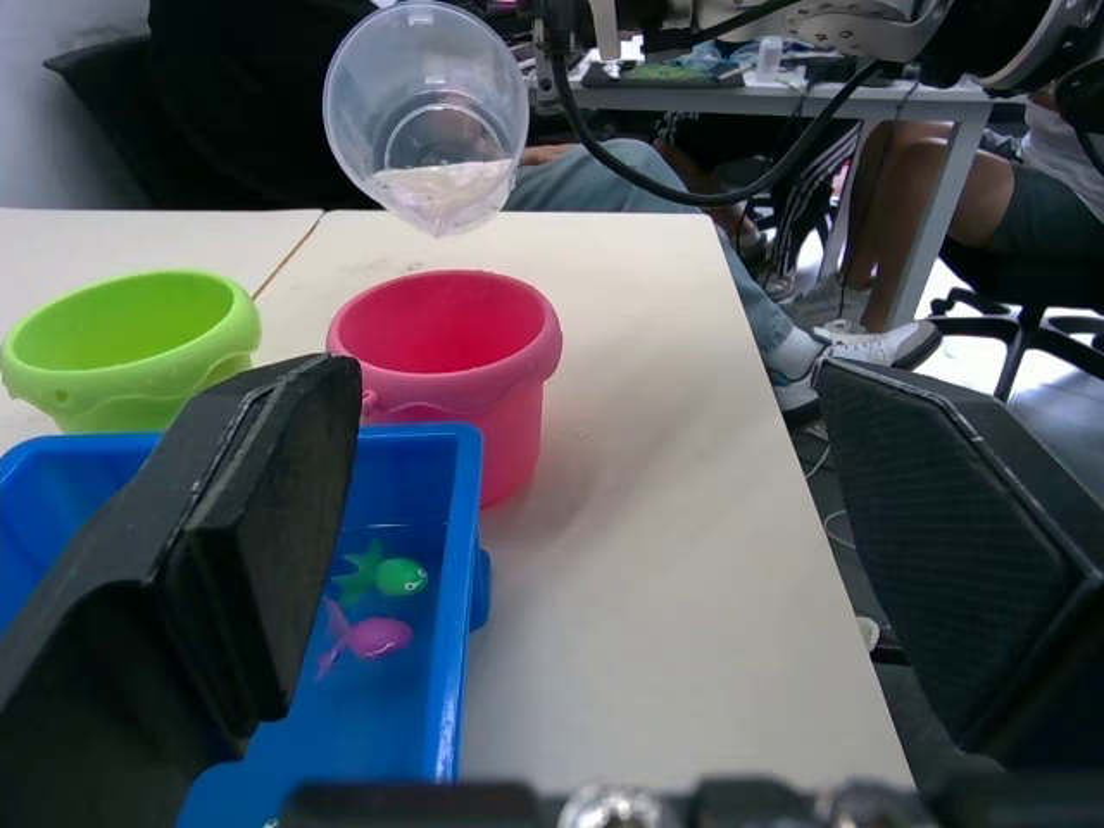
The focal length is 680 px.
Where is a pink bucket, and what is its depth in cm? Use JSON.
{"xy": [461, 345], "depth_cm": 35.8}
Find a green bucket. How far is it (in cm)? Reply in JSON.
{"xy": [87, 380], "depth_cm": 28.2}
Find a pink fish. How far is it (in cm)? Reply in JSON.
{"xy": [373, 637], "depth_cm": 25.2}
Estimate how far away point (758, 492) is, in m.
0.339
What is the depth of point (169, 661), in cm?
5.8
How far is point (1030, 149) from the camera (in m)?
1.164
